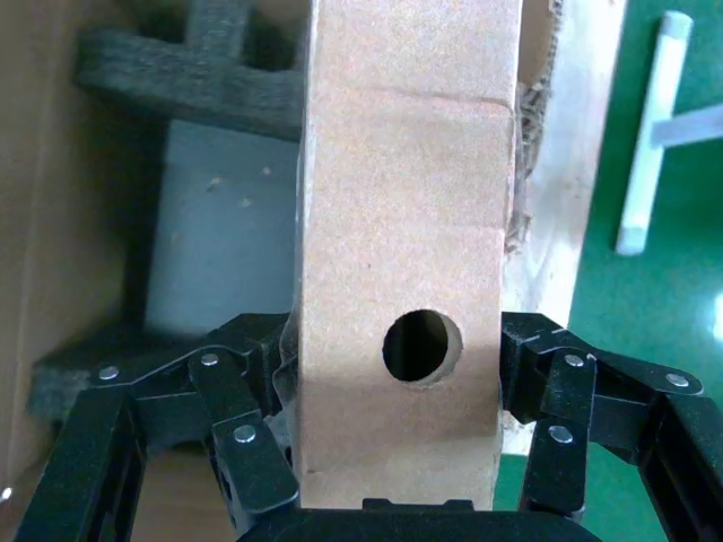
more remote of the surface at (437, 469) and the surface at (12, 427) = surface at (12, 427)
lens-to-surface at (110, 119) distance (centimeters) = 43.1
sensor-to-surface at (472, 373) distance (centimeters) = 12.6
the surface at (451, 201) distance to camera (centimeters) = 12.1
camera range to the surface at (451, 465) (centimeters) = 12.7
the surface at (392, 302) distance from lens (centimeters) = 12.1
